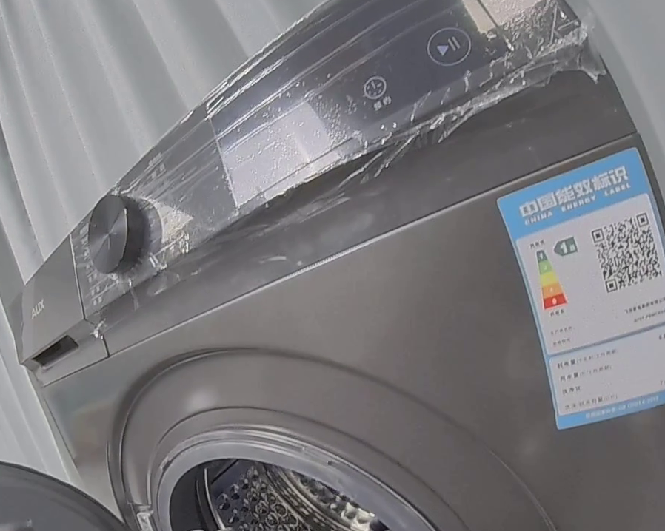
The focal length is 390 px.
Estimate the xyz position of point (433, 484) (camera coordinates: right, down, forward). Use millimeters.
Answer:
(66, 124, 207)

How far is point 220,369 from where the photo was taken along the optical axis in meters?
0.254

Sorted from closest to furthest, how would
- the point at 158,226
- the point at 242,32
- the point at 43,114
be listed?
the point at 158,226 → the point at 242,32 → the point at 43,114

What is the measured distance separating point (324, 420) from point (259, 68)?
211 millimetres

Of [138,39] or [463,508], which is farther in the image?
[138,39]

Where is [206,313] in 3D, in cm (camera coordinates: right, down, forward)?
(-8.0, 3.0, 23.8)

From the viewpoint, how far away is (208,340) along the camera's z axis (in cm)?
24.2

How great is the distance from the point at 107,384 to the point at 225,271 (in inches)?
7.51

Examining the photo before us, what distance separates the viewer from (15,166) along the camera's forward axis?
3.492 feet

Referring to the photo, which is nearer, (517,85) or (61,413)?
(517,85)

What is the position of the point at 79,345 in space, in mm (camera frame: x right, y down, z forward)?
(-238, 70, 307)

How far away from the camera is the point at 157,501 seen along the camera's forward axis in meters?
0.312

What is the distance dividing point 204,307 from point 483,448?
0.184 metres

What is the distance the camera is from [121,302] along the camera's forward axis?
0.867ft

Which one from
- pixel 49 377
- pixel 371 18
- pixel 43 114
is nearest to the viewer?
pixel 371 18

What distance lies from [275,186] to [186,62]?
0.831 m

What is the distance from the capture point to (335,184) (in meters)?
0.192

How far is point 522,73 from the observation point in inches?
5.96

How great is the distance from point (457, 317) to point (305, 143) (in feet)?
0.363

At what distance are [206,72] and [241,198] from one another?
0.754 metres

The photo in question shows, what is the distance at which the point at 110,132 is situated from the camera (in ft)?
3.134

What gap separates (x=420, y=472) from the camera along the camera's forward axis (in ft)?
0.687

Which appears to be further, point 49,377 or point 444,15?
point 49,377
